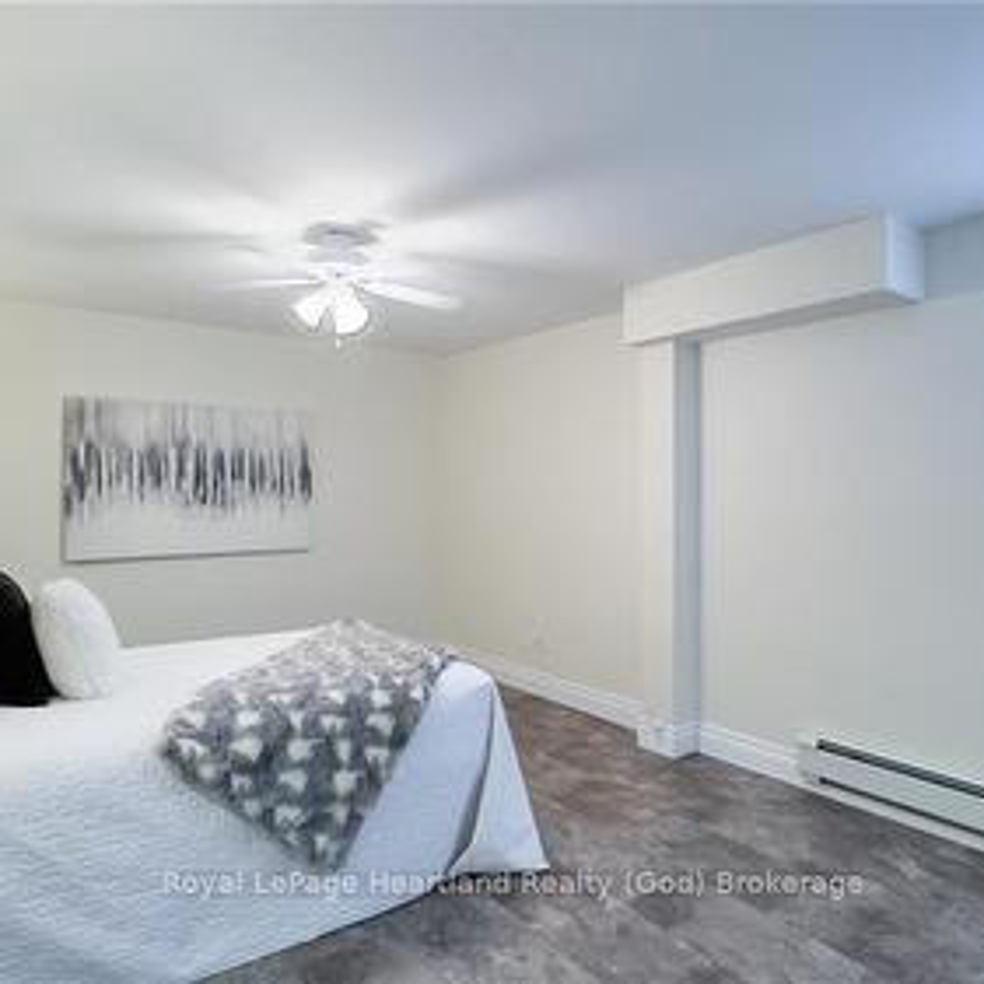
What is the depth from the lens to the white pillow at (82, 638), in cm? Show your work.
Edge pixels: (59, 578), (95, 698)
True size across the view ≈ 38.5 cm
Apparent size = sqrt((95 - 59)^2 + (698 - 578)^2) = 125 px
Focal length ≈ 750 px
Distance = focal length * true size / apparent size = 750 * 38.5 / 125 = 231.0 cm
